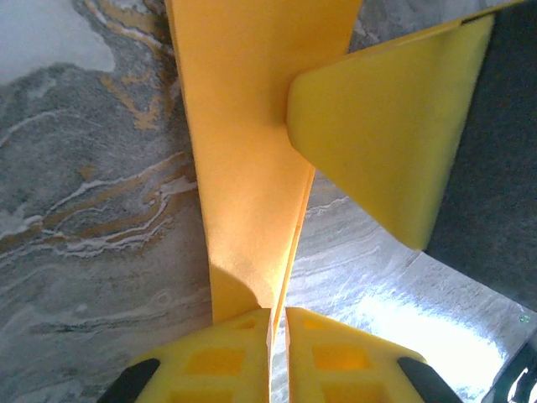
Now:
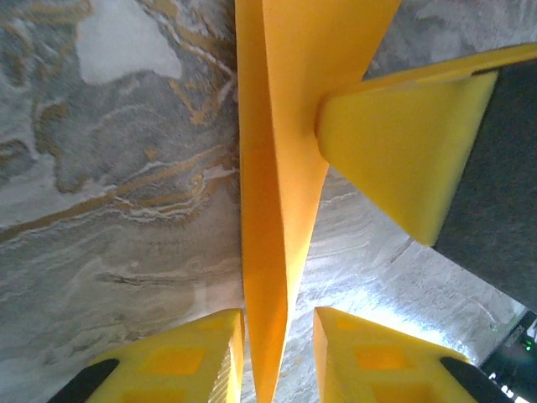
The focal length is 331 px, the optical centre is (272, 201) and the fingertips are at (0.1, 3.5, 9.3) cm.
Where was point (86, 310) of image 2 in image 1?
[22, 370]
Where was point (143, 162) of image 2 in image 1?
[75, 183]
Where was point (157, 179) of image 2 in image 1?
[98, 202]
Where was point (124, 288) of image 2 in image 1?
[71, 337]
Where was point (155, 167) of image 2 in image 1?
[94, 188]
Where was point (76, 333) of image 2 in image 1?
[13, 399]
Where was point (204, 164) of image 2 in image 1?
[160, 177]
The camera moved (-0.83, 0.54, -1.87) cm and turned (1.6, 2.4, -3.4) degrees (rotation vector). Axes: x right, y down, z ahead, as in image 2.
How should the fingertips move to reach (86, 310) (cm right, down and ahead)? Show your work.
In image 1: (22, 370)
Lens distortion: small
With the camera's turn undone = (22, 370) rotated by (-1.6, -2.4, 3.4) degrees = (-15, 372)
Disparity in x = -15 - 86 = -101 px
Pixels from centre = -15 - 272 = -287 px
Depth = (focal length * move right - pixels from centre * move ahead) / disparity = (331 * (-0.83) - (-287) * (-1.87)) / (-101) = (-274.73 - 536.69) / (-101) = -811.42 / (-101) = 8.0 cm
Right of the camera = (x - centre x) * depth / focal length = (86 - 272) * 8.0 / 331 = -4.5 cm
Down from the camera = (y - centre y) * depth / focal length = (310 - 201) * 8.0 / 331 = 2.6 cm
From the fingertips = (right, down, depth) - fingertips = (-4.5, 2.6, 8.0) - (0.1, 3.5, 9.3) = (-4.6, -0.9, -1.3) cm
Would the fingertips close on that exact spot? maybe
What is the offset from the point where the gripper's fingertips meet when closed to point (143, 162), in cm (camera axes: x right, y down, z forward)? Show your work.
In image 1: (75, 183)
Lens distortion: small
With the camera's turn undone = (75, 183) rotated by (-1.6, -2.4, 3.4) degrees = (57, 180)
Disparity in x = 57 - 143 = -86 px
Pixels from centre = 57 - 272 = -215 px
Depth = (focal length * move right - pixels from centre * move ahead) / disparity = (331 * (-0.83) - (-215) * (-1.87)) / (-86) = (-274.73 - 402.05) / (-86) = -676.78 / (-86) = 7.9 cm
Right of the camera = (x - centre x) * depth / focal length = (143 - 272) * 7.9 / 331 = -3.1 cm
Down from the camera = (y - centre y) * depth / focal length = (162 - 201) * 7.9 / 331 = -0.9 cm
From the fingertips = (right, down, depth) - fingertips = (-3.1, -0.9, 7.9) - (0.1, 3.5, 9.3) = (-3.2, -4.4, -1.4) cm
Would the fingertips close on that exact spot? no
